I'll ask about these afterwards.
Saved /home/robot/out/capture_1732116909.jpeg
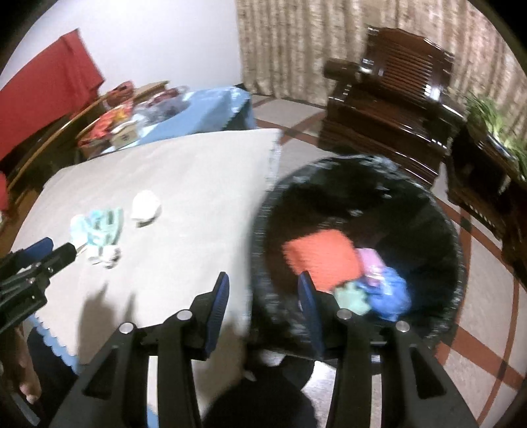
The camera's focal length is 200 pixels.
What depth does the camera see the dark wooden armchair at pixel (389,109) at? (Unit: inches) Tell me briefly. About 39.2 inches.
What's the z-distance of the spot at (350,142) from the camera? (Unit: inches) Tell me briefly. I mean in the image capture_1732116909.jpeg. About 42.0 inches from the camera.
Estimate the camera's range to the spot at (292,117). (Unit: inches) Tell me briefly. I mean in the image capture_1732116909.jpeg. Roughly 63.8 inches from the viewpoint.
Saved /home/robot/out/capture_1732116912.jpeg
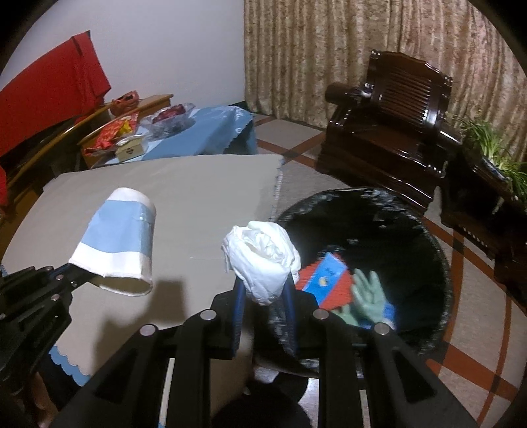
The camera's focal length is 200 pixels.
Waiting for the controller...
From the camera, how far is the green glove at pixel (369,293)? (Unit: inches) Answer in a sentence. The depth is 12.8 inches.
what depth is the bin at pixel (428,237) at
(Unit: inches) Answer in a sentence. Its depth is about 11.0 inches.
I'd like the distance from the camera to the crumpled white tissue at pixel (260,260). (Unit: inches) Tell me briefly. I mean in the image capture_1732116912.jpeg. Approximately 4.4 inches.
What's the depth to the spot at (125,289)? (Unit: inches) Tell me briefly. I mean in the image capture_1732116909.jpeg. About 10.0 inches.
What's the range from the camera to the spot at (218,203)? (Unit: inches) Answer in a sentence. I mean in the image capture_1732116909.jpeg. The camera is 13.4 inches from the spot at (218,203).
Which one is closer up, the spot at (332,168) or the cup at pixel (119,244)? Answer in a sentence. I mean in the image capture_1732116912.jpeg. It looks like the cup at pixel (119,244) is nearer.
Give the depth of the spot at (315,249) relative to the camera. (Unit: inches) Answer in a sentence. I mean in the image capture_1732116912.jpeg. Its depth is about 15.7 inches.
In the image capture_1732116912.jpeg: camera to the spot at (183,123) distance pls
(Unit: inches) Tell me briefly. About 28.7 inches.
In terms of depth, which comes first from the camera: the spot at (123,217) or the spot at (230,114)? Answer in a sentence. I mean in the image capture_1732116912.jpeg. The spot at (123,217) is closer.
